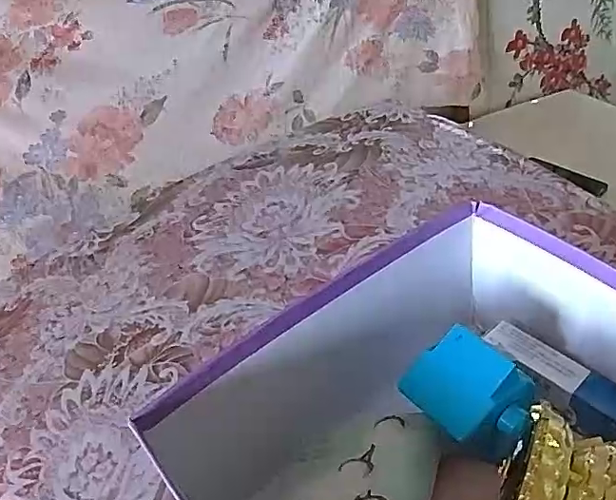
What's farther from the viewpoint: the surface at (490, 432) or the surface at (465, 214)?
the surface at (465, 214)
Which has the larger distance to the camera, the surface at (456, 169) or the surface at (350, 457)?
the surface at (456, 169)
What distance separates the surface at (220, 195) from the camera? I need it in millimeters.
693 millimeters
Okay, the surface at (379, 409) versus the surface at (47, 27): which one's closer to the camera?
the surface at (379, 409)
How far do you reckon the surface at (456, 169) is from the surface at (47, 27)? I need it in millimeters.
608 millimeters
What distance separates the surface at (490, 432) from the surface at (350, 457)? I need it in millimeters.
77 millimeters
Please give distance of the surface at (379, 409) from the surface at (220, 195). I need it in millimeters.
386 millimeters
